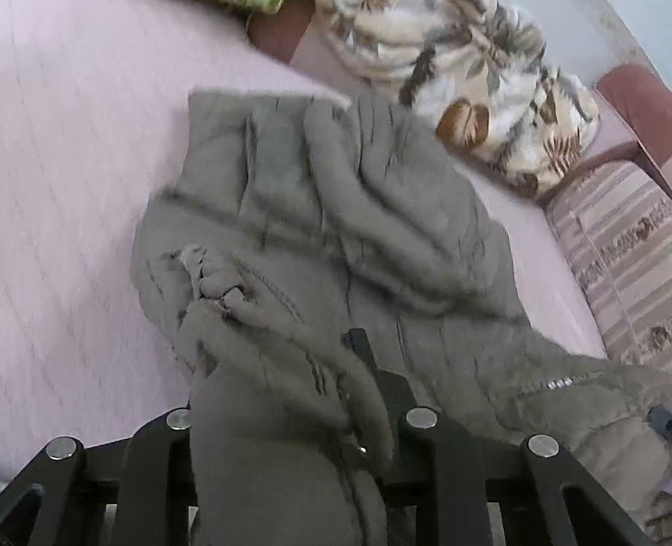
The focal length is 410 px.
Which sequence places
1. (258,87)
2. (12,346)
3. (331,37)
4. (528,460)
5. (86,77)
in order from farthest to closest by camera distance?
1. (331,37)
2. (258,87)
3. (86,77)
4. (12,346)
5. (528,460)

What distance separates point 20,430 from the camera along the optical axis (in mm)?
187

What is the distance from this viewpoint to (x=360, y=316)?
364 mm

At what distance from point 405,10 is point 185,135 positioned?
0.541 metres

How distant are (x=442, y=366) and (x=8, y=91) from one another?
53.9 centimetres

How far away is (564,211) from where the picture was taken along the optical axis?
0.959m

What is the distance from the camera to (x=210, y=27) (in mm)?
584

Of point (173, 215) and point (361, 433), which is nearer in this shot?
point (361, 433)

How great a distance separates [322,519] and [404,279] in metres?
0.325

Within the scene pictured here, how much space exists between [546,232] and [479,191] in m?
0.277

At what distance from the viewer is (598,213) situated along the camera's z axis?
877 millimetres

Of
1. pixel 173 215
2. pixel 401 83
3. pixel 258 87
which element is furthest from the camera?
pixel 401 83

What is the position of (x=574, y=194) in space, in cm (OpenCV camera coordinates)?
(65.3, -19.7, 94.9)

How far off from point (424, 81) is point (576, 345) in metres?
0.601

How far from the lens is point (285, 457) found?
7.6 centimetres

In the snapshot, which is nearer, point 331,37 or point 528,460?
point 528,460

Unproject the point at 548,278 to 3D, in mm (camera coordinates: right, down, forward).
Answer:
(443, 19, 763)

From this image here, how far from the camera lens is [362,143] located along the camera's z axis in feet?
1.297

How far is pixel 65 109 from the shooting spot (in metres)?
0.330

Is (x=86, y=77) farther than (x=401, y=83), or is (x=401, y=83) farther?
(x=401, y=83)

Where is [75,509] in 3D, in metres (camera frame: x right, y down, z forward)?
(-0.046, 0.045, 0.054)

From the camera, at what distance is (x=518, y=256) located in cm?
73.5

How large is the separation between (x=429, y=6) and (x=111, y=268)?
0.769m
